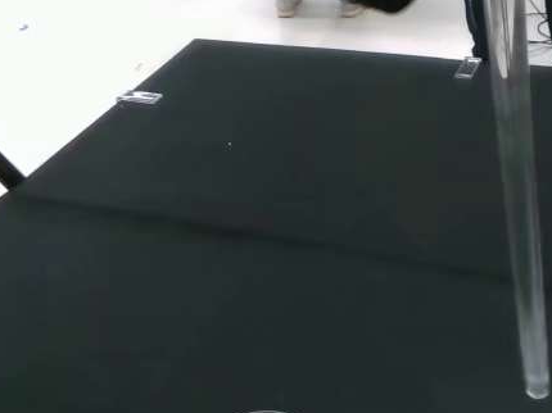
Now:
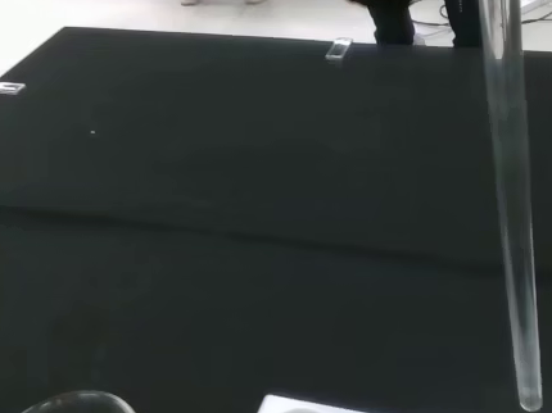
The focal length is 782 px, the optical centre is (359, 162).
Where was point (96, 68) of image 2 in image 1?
[229, 80]
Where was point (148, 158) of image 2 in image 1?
[284, 172]
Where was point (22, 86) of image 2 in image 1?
[159, 96]
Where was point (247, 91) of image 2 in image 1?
[378, 108]
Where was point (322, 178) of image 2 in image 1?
[462, 200]
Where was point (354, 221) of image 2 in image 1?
[499, 246]
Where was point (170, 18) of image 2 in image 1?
[267, 30]
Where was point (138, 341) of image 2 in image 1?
[288, 357]
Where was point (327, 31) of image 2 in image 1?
[423, 46]
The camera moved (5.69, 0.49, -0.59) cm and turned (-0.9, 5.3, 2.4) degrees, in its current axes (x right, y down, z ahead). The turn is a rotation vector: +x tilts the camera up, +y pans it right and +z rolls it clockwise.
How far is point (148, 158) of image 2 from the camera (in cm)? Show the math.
In image 1: (284, 172)
Lens distortion: small
Without the rotation = (284, 172) rotated by (0.9, -5.3, -2.4) degrees = (210, 164)
Shift in x = 210 − 148 = 62 px
Pixels from centre = 210 − 359 = -149 px
Depth = (focal length × move right − pixels from centre × move ahead) / shift = (782 × 5.69 − (-149) × (-0.59)) / 62 = (4449.58 − 87.91) / 62 = 4361.67 / 62 = 70.3 cm
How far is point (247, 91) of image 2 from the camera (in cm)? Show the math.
In image 1: (378, 108)
Lens distortion: small
Without the rotation = (378, 108) rotated by (0.9, -5.3, -2.4) degrees = (303, 96)
Shift in x = 303 − 247 = 56 px
Pixels from centre = 303 − 359 = -56 px
Depth = (focal length × move right − pixels from centre × move ahead) / shift = (782 × 5.69 − (-56) × (-0.59)) / 56 = (4449.58 − 33.04) / 56 = 4416.54 / 56 = 78.9 cm
